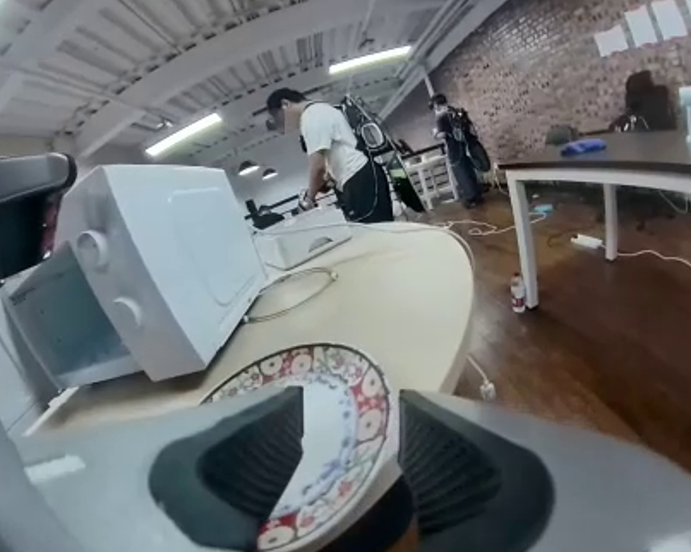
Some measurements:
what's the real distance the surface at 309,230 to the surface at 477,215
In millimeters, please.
approx. 2820 millimeters
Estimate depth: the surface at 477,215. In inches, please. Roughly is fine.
approx. 110 inches
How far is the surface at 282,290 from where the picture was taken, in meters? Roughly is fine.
approx. 0.48 meters
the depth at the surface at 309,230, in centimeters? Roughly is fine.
approx. 59 centimeters
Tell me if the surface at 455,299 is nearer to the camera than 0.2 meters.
nope
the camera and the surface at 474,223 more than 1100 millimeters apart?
yep
